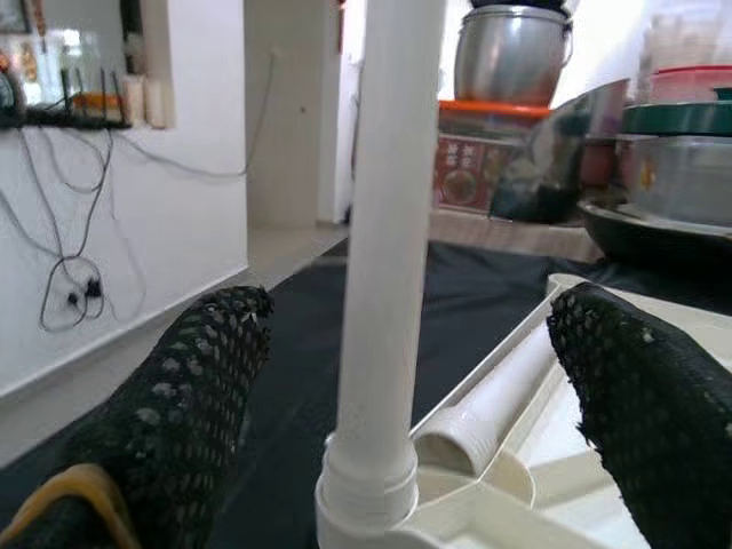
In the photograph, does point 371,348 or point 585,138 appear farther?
point 585,138

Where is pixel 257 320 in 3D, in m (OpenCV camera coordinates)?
(-0.023, 0.010, 0.093)

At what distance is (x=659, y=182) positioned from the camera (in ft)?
2.575

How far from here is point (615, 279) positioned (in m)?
0.726

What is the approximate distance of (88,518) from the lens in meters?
0.053

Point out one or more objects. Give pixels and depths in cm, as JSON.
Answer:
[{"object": "white leg", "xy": [389, 228], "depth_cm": 17.3}]

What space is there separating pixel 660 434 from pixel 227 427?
6.6cm

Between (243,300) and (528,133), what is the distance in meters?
1.119

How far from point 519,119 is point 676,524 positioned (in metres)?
1.131

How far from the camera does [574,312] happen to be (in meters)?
0.091

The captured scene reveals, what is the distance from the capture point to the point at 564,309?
3.75 inches

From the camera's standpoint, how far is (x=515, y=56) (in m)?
1.093

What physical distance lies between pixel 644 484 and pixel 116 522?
7.5 cm

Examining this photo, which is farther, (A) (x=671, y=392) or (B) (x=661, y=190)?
(B) (x=661, y=190)

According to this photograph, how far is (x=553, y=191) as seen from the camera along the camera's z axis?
1.106 metres

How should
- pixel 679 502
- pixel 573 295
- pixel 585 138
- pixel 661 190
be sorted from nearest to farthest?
pixel 679 502 < pixel 573 295 < pixel 661 190 < pixel 585 138

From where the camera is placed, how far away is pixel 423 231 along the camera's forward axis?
0.179 metres

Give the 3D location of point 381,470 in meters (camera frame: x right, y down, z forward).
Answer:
(0.005, 0.091, 0.209)
